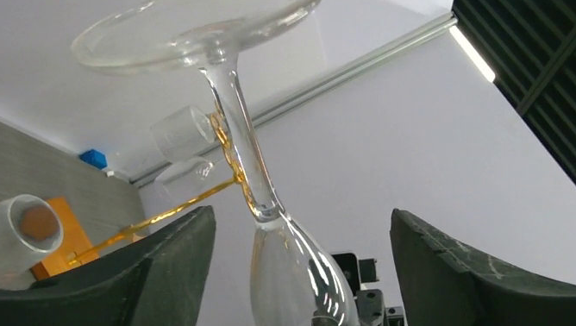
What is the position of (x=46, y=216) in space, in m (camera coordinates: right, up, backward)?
(-0.232, -0.052, -0.366)

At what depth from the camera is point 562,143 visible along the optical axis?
2.764 m

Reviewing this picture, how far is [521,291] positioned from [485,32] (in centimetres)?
354.1

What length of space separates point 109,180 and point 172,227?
0.834m

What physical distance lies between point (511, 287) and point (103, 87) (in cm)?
76.3

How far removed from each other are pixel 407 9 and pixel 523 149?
0.431m

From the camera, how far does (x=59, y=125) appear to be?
73.9cm

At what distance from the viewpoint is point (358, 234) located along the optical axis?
2.764ft

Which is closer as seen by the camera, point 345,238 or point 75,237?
point 75,237

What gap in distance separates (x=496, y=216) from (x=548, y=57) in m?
2.617

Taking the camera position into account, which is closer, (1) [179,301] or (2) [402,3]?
(1) [179,301]

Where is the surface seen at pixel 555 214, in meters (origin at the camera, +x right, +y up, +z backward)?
(0.581, -0.111, -0.768)

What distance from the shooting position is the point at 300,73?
0.925 metres

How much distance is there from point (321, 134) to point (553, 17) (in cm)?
270.6

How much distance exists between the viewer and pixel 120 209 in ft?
2.785

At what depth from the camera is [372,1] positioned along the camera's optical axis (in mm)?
813

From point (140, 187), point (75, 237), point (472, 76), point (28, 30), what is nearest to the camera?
point (28, 30)

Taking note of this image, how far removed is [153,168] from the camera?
1.001 meters

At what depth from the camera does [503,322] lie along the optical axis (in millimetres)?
63

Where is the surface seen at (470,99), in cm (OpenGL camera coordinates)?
(45.7, 15.9, -91.0)

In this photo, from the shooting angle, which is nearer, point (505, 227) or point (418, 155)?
point (505, 227)

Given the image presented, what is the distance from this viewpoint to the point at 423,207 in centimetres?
83.5

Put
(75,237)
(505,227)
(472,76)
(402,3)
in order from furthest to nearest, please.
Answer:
(472,76)
(402,3)
(505,227)
(75,237)
